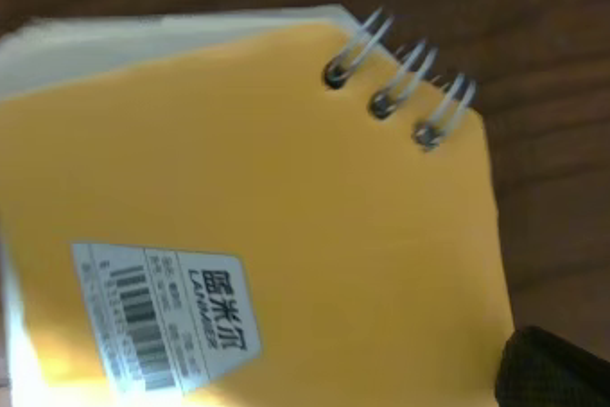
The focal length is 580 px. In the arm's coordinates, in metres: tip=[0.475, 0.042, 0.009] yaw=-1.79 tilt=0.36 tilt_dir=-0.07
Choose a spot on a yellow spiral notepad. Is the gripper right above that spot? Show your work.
Yellow spiral notepad: at (243, 255)
Going straight down, the gripper lands at: (217, 375)
Error right in the picture ≈ 0.004 m
Error up in the picture ≈ 0.020 m
Picture right, in the arm's axes = (cos(yaw), sin(yaw)) = (cos(-1.79), sin(-1.79)) = (-0.217, -0.976)
Picture up, in the arm's axes = (-sin(yaw), cos(yaw)) = (0.976, -0.217)
Move = error right · picture right + error up · picture up = 0.004 · (-0.217, -0.976) + 0.020 · (0.976, -0.217) = (0.019, -0.008) m
Goal = tip + move = (0.475, 0.042) + (0.019, -0.008) = (0.494, 0.034) m
Length of the move = √(0.019² + (-0.008)²) = 0.021 m
Lined up (within 0.02 m)? 0.021 ≥ 0.02, so no
